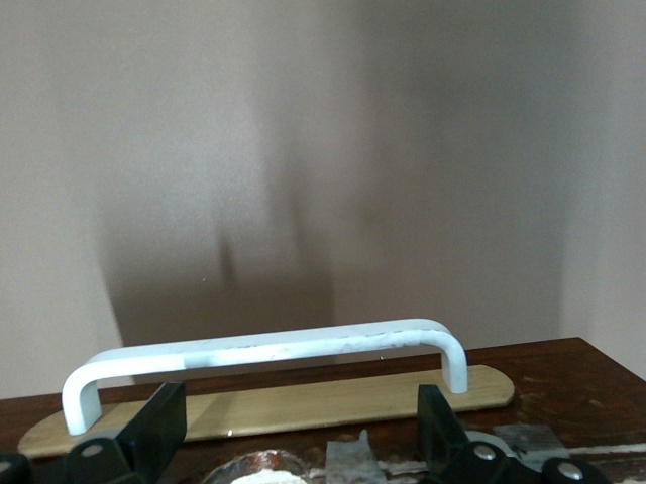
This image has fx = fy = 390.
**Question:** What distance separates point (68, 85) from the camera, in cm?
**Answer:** 26.2

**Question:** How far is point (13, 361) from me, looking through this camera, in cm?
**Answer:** 31.5

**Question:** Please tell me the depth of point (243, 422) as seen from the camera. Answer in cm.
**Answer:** 15.3

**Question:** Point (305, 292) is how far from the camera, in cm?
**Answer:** 30.8

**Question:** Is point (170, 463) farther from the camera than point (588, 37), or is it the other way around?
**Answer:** point (588, 37)

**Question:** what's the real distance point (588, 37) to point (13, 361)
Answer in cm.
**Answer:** 49.6

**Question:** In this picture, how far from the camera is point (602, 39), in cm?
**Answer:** 26.6

